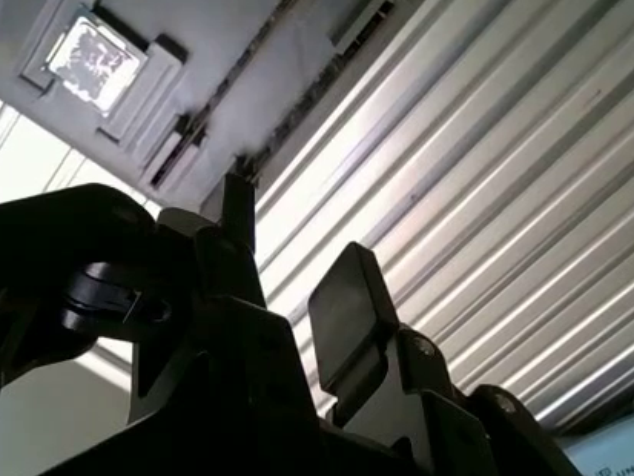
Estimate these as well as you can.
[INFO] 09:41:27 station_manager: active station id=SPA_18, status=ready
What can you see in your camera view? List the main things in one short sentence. I can see black gripper fingers, a ridged light surface, and a gray panel with a bright square on it.
Which one is deeper in the image, the surface at (577, 442) or the point at (241, 83)? the surface at (577, 442)
Which one is more in the foreground, the surface at (17, 106) or the surface at (224, 330)? the surface at (224, 330)
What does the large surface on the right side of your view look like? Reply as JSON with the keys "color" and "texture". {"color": "light gray", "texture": "ridged"}
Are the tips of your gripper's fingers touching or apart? The tips of my gripper's fingers are apart.
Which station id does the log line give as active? SPA_18
